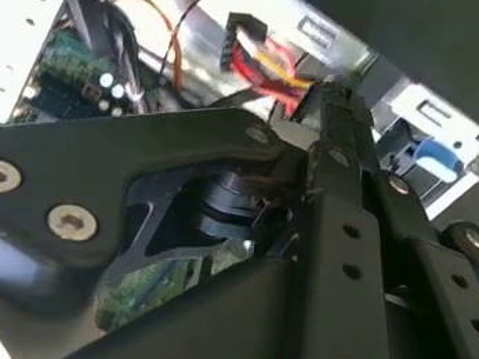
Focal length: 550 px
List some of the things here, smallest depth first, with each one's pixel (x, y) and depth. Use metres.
1. blue plastic part: [446, 165], 0.197 m
2. black cable: [127, 47], 0.272 m
3. black cable: [239, 98], 0.319 m
4. black cable: [164, 272], 0.442 m

